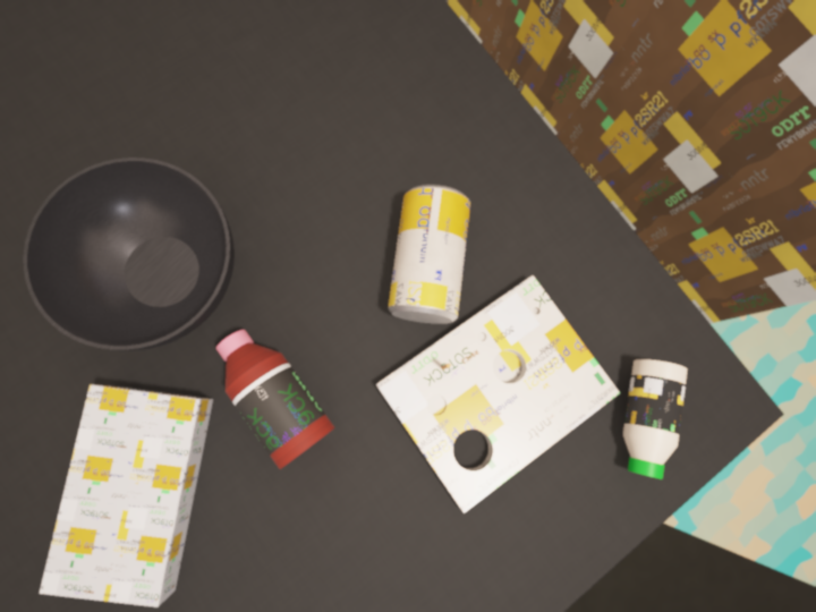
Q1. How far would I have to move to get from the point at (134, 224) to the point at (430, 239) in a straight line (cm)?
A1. ~29 cm

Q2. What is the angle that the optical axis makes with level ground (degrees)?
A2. ~79 degrees

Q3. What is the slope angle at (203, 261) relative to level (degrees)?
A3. ~32 degrees

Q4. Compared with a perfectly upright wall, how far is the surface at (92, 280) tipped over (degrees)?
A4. ~49 degrees

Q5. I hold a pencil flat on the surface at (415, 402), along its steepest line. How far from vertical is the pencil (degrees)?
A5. ~90 degrees

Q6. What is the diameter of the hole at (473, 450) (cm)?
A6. ~4 cm

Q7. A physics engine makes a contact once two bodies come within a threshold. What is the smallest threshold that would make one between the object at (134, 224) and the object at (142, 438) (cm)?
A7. ~4 cm

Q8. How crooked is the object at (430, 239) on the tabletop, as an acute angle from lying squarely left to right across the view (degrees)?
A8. ~82 degrees

